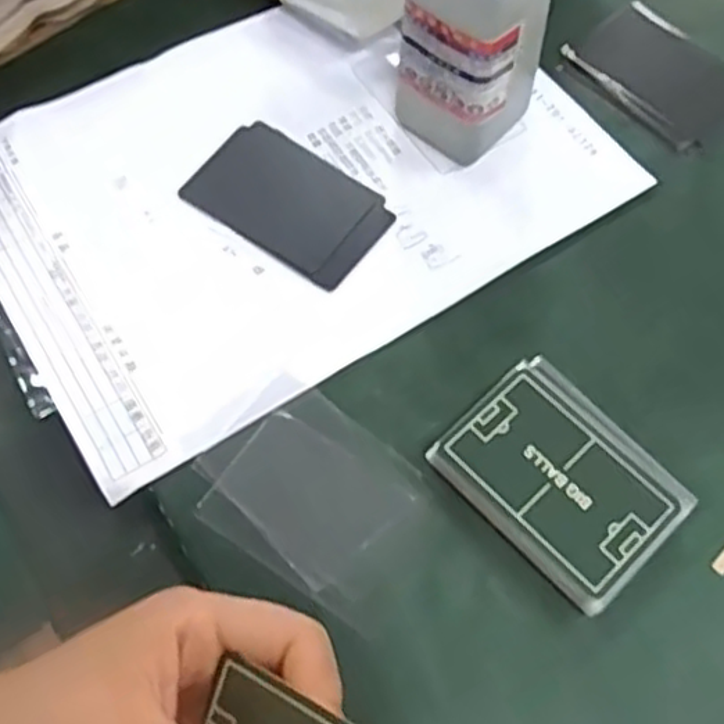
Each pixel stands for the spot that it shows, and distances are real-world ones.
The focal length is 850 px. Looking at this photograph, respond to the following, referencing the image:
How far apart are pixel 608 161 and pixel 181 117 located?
218mm

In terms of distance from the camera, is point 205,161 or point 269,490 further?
point 205,161

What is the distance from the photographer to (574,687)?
0.320 metres

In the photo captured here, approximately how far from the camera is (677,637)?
0.327 meters

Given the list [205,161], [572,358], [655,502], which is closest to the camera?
[655,502]

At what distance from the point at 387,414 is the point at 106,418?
0.122m

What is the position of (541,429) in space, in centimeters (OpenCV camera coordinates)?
(7.3, 2.7, 34.8)

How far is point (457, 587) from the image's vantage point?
1.090 feet

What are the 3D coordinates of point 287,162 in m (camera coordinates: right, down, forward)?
(-0.038, -0.101, 0.430)

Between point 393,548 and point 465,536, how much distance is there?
0.096 feet

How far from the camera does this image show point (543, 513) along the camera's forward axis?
334 mm

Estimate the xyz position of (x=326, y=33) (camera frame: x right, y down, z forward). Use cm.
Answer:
(-2.0, -18.1, 46.5)

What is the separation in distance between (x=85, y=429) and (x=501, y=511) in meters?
0.179

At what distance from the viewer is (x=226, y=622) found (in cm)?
26.0

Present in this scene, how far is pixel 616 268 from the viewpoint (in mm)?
397

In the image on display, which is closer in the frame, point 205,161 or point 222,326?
point 222,326

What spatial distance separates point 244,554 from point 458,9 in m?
0.242

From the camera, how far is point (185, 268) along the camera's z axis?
0.400 metres

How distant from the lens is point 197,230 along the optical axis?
408 millimetres

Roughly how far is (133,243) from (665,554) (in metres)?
0.273

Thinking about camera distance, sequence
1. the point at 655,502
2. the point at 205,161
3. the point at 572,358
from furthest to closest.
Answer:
the point at 205,161 → the point at 572,358 → the point at 655,502

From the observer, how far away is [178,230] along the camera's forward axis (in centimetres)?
40.8

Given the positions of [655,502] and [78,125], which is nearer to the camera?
[655,502]
